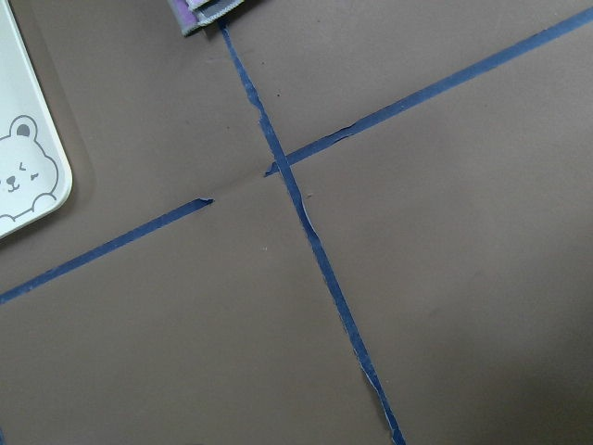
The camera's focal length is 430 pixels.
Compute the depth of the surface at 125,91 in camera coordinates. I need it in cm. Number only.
42.0
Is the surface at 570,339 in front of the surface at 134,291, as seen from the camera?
yes
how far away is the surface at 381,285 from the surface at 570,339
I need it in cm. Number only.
15.1
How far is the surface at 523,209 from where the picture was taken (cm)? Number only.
34.4
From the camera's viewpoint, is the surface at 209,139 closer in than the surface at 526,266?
no
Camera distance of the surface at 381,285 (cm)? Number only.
36.8
